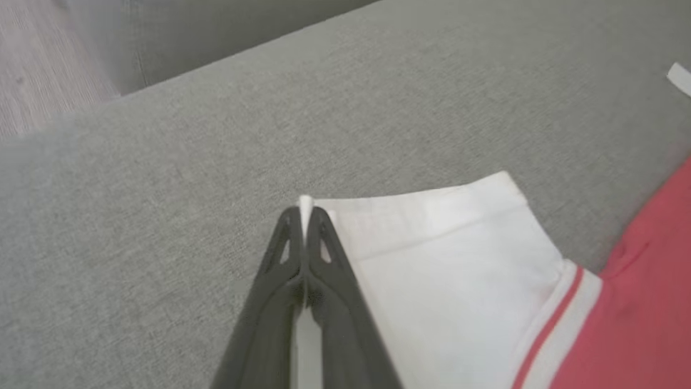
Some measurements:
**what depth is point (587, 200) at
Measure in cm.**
I'd estimate 19.1 cm.

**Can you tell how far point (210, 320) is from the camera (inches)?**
5.2 in from the camera.

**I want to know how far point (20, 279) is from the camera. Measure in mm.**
About 124 mm from the camera.

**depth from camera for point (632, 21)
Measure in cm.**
I'd say 27.8 cm.

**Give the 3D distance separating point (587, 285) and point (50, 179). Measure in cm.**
My estimate is 24.9 cm.

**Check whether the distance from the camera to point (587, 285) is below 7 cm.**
no

